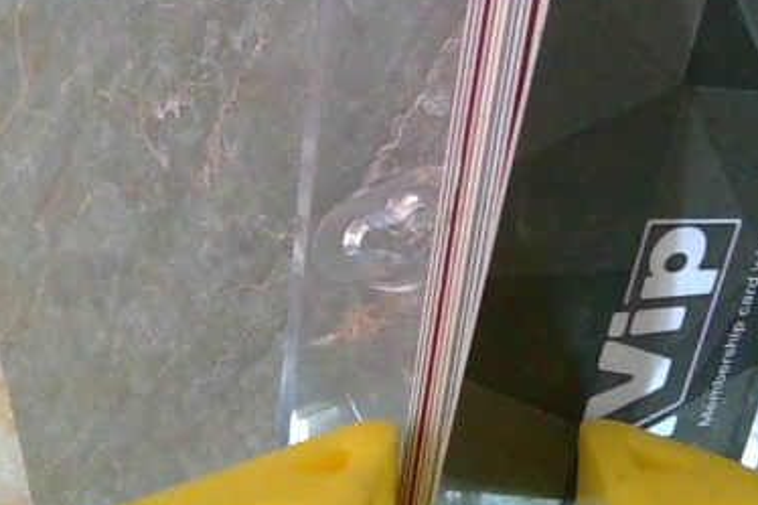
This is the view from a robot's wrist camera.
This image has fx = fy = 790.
which direction does the black VIP card at 665,187 need to be dragged to reach the credit cards at 487,187, right or left?
Left.

Based on this camera view, which vertical direction (down or up) decreases the gripper's distance from the black VIP card at 665,187?
Up.

